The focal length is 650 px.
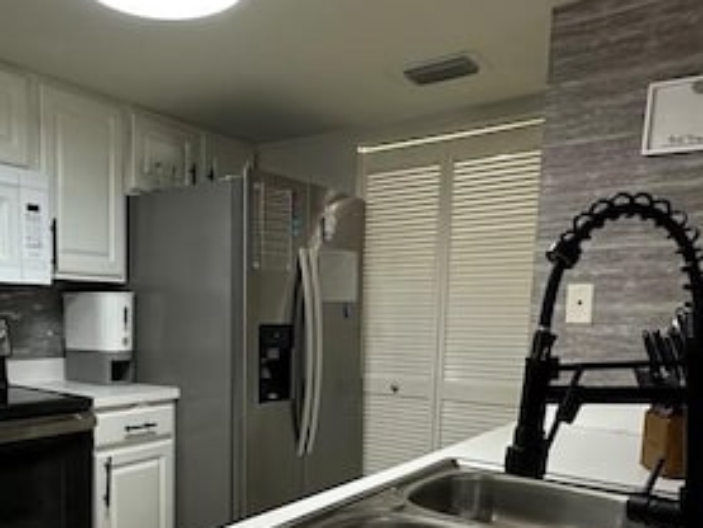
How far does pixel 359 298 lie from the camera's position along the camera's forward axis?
3197 millimetres

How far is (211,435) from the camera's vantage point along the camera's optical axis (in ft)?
8.03

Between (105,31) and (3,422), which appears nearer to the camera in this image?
(3,422)

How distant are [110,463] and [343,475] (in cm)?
123

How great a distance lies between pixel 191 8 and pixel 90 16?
65cm

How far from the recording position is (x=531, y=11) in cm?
228

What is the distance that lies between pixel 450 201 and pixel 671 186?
47.5 inches

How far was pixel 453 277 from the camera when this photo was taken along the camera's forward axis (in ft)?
10.3

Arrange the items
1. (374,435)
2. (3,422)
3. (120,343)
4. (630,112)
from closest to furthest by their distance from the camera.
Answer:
(3,422)
(630,112)
(120,343)
(374,435)

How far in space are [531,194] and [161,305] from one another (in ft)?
5.35

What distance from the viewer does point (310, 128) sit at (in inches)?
136

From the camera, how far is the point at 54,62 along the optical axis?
240cm

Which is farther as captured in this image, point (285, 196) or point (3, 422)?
point (285, 196)

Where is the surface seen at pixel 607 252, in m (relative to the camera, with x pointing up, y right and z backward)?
(0.00, 0.73, -2.13)

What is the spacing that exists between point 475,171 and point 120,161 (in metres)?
1.56

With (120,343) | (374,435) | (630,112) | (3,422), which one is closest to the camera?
(3,422)

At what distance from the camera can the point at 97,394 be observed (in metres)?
2.29

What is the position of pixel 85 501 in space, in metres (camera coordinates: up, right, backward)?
(-0.84, -0.95, -2.07)

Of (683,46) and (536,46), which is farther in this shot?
(536,46)

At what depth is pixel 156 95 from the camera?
281 centimetres

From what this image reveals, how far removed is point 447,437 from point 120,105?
209cm

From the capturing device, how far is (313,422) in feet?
9.10

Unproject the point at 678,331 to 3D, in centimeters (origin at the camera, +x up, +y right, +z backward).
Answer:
(-12, 50, -112)
